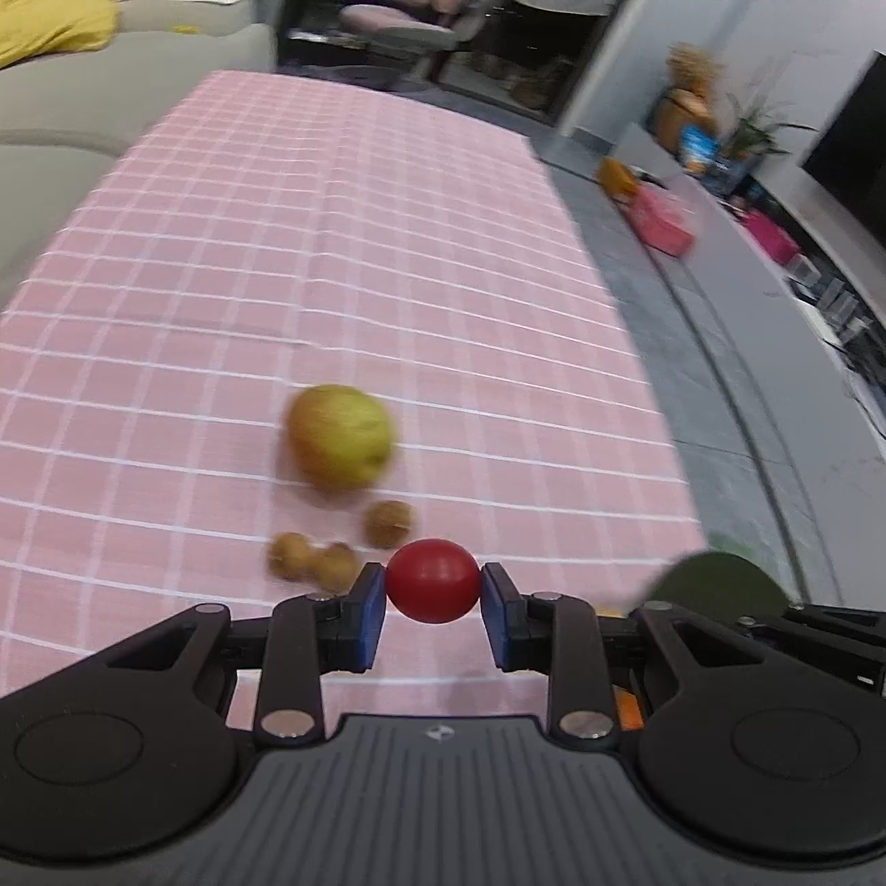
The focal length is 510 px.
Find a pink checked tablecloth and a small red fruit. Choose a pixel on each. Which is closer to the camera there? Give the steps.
Pink checked tablecloth: pixel (314, 239), depth ≈ 43.7 cm
Small red fruit: pixel (433, 580), depth ≈ 14.5 cm
Compare the depths: 14.5 < 43.7
Closer: small red fruit
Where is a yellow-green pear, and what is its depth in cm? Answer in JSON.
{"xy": [340, 437], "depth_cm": 26.1}
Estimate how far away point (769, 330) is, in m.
1.439
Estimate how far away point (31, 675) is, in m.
0.178
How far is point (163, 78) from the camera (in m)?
0.592
